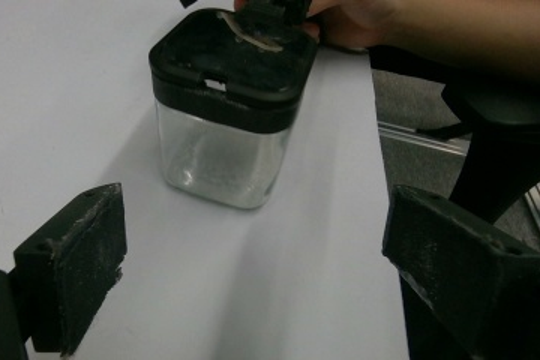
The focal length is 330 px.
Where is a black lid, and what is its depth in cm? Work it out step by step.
Location: (240, 50)
Edge pixels: (152, 50), (306, 78)
Size in pixels = sqrt((306 - 152)^2 + (78 - 50)^2) = 157 px
Physical size ≈ 7.3 cm
Distance = focal length * physical size / size in pixels = 330 * 7.3 / 157 = 15.3 cm
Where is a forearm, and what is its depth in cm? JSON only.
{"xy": [477, 33], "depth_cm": 28.9}
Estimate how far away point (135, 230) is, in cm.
18.9
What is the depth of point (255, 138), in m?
0.155
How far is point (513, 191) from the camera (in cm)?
37.9
